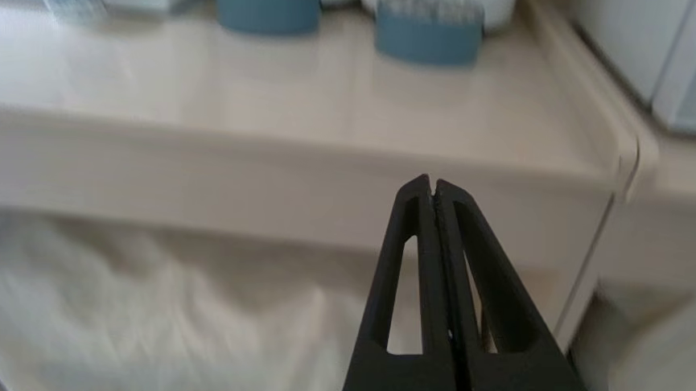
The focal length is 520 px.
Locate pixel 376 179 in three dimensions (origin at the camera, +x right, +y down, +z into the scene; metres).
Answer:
(0.023, -0.013, 0.410)

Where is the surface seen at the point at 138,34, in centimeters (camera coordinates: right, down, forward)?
(-21.7, -16.8, 57.3)

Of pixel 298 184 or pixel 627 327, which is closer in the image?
pixel 298 184

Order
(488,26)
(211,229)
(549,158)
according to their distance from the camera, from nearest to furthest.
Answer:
(549,158)
(211,229)
(488,26)

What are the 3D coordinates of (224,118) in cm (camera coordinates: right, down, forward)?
(-9.6, -6.0, 42.4)

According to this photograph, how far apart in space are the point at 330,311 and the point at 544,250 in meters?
0.306

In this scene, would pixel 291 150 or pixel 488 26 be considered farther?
pixel 488 26

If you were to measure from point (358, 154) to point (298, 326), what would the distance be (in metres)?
0.335

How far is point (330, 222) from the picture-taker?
444mm

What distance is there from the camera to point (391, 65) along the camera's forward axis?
21.55 inches

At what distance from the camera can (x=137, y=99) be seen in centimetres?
44.1

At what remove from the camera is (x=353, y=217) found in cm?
43.7

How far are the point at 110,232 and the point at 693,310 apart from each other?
75.6cm

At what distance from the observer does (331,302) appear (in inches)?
25.82

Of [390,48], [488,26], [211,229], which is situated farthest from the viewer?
[488,26]

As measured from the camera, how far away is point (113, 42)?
0.544 metres

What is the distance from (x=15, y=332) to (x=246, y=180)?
500mm

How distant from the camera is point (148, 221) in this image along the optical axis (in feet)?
1.535

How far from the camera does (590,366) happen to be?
711mm

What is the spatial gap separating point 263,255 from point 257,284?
41 mm

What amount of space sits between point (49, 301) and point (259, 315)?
0.938 ft

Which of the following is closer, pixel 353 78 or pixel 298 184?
pixel 298 184

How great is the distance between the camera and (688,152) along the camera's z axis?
0.432m
